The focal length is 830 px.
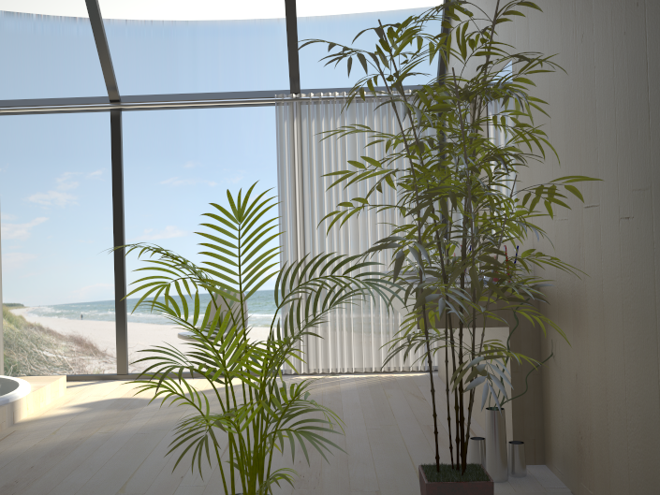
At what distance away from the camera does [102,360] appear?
16.0m

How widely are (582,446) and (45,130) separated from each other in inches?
564

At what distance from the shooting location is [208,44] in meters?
16.4

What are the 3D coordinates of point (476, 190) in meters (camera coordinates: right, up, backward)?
(0.44, 0.17, -2.53)

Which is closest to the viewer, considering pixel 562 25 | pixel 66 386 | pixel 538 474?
pixel 562 25

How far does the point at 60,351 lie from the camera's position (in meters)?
15.7

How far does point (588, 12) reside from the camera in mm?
2845

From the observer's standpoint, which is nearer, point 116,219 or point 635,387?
point 635,387

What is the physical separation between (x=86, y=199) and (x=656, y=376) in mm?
14705

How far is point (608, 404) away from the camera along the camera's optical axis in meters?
2.79

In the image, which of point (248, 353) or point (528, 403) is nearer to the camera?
point (248, 353)

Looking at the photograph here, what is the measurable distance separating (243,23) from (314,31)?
142cm

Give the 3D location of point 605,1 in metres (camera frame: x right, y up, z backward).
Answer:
(0.88, 0.79, -2.68)

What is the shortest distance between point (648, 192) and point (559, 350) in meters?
1.12

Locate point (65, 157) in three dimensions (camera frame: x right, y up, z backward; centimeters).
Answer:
(-511, 173, -1574)

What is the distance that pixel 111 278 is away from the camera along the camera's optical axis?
632 inches

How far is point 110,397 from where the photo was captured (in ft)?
18.1

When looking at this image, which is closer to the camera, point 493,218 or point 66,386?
point 493,218

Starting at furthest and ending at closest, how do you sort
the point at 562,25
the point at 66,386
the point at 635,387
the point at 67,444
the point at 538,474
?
the point at 66,386, the point at 67,444, the point at 538,474, the point at 562,25, the point at 635,387

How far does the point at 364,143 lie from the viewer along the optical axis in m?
6.10

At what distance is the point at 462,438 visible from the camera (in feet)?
8.52

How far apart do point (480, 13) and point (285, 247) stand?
227cm

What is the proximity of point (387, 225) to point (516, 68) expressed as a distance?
2368 millimetres
